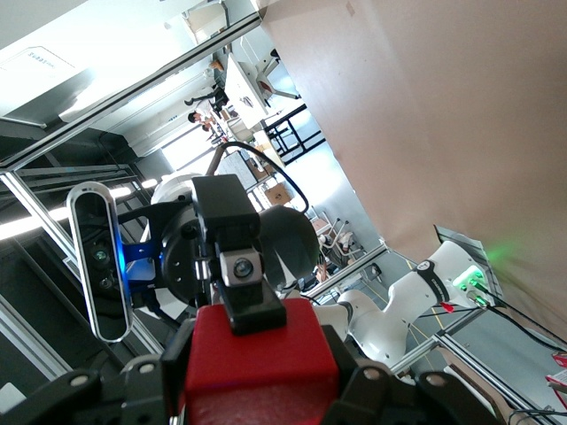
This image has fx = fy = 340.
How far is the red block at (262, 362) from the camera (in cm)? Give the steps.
True span ≈ 5.1 cm
Opposite edges: (189, 362), (334, 362)
Span in the image = 334 − 189 = 145 px
Depth = focal length × true span / span in the image = 340 × 5.1 / 145 = 12.0 cm
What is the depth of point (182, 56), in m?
1.335
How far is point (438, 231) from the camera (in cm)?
105.4
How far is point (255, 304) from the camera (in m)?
0.141
